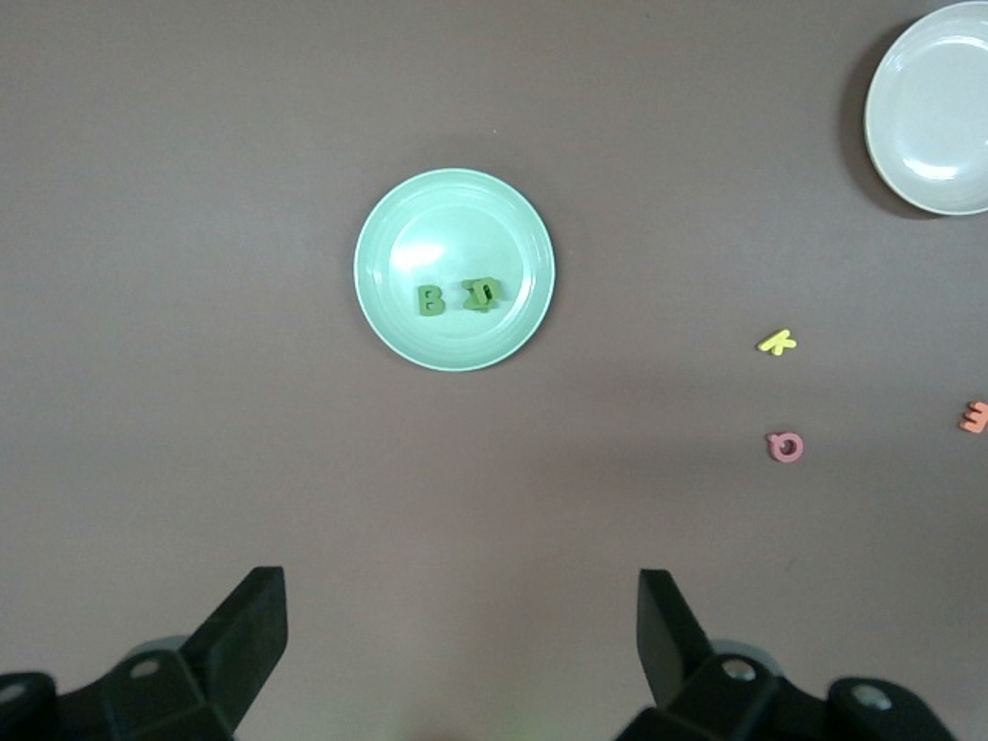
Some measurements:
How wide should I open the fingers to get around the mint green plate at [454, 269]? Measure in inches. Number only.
7.8

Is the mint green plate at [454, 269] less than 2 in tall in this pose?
Yes

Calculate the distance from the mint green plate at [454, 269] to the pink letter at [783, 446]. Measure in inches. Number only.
15.8

